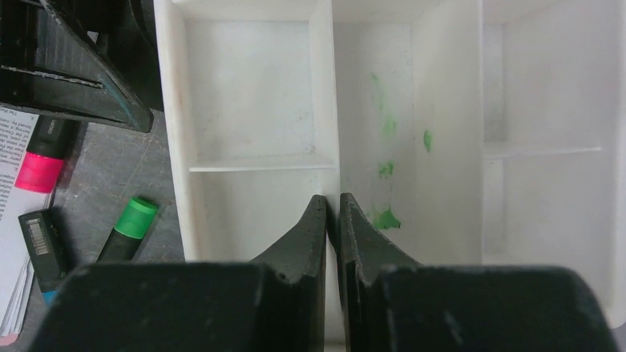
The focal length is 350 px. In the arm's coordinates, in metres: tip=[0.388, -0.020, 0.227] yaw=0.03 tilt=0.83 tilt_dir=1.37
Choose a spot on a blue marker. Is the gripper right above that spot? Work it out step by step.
Blue marker: at (50, 263)
Going straight down, the gripper lands at: (321, 189)
Offset right in the image ~ -0.213 m
Offset up in the image ~ -0.089 m
Image right, in the arm's axes = (cos(yaw), sin(yaw)) = (cos(0.03), sin(0.03)) = (1.000, 0.030)
Image up, in the arm's axes = (-sin(yaw), cos(yaw)) = (-0.030, 1.000)
Move = offset right * image right + offset up * image up = -0.213 * (1.000, 0.030) + (-0.089) * (-0.030, 1.000) = (-0.210, -0.095) m
Goal = tip + move = (0.388, -0.020) + (-0.210, -0.095) = (0.178, -0.115) m
Length of the move = sqrt((-0.210)**2 + (-0.095)**2) = 0.230 m
Lined up (within 0.02 m)? 0.230 >= 0.02, so no
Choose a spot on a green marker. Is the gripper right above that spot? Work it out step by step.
Green marker: at (133, 224)
Going straight down, the gripper lands at: (321, 189)
Offset right in the image ~ -0.144 m
Offset up in the image ~ -0.057 m
Image right, in the arm's axes = (cos(yaw), sin(yaw)) = (cos(0.03), sin(0.03)) = (1.000, 0.030)
Image up, in the arm's axes = (-sin(yaw), cos(yaw)) = (-0.030, 1.000)
Move = offset right * image right + offset up * image up = -0.144 * (1.000, 0.030) + (-0.057) * (-0.030, 1.000) = (-0.142, -0.061) m
Goal = tip + move = (0.388, -0.020) + (-0.142, -0.061) = (0.246, -0.081) m
Length of the move = sqrt((-0.142)**2 + (-0.061)**2) = 0.155 m
Lined up (within 0.02 m)? 0.155 >= 0.02, so no
